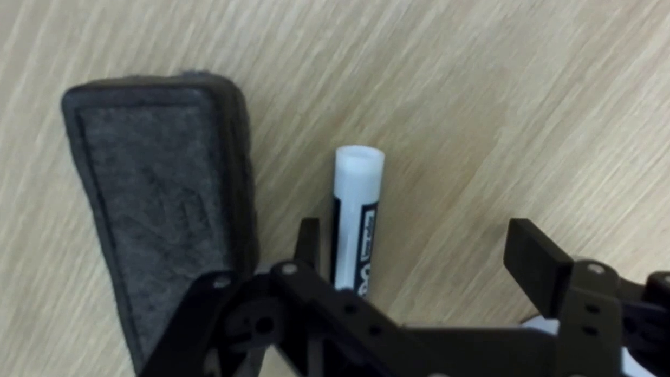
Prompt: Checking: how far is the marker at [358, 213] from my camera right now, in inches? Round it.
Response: Around 6 inches

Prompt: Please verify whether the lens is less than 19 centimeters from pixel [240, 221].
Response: Yes

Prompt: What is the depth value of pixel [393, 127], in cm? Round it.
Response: Around 15 centimeters

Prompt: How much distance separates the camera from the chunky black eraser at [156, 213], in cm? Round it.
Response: Around 13 centimeters

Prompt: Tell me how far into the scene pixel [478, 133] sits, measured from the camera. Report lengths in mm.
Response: Around 155 millimeters

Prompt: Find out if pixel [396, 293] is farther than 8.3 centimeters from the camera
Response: Yes

